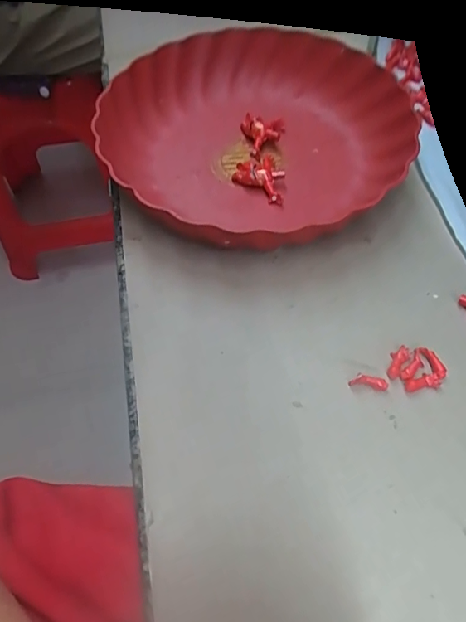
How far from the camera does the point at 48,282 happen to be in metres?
1.238

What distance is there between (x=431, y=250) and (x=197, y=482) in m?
0.234

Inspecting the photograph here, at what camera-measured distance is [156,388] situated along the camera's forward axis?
0.300 meters

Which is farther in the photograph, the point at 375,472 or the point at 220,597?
the point at 375,472

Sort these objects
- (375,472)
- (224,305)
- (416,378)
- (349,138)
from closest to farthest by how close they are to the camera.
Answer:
(375,472)
(416,378)
(224,305)
(349,138)

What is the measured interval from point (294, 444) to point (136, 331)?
0.127 m

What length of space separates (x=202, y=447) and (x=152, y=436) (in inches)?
1.19

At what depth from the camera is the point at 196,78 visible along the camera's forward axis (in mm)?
424

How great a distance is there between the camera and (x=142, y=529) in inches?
10.14

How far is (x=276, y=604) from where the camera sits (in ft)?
0.766

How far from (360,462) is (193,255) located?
17.5 cm

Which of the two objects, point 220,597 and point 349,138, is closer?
point 220,597

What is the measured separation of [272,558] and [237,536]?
2.1 cm

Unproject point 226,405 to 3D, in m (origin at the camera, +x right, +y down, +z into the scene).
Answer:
(-0.004, 0.059, 0.295)

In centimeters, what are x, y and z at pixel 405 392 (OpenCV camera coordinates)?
(10.7, 5.0, 29.5)

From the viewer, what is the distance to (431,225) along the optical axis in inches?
14.28

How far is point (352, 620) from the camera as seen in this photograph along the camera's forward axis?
9.14 inches

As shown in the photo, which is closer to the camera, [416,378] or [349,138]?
[416,378]

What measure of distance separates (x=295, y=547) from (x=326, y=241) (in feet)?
0.671

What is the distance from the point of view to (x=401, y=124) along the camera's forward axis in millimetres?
370

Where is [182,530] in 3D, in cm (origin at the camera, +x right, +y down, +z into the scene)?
(-2.6, 11.4, 24.9)

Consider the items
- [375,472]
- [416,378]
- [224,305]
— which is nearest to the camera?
[375,472]

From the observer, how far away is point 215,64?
16.74 inches
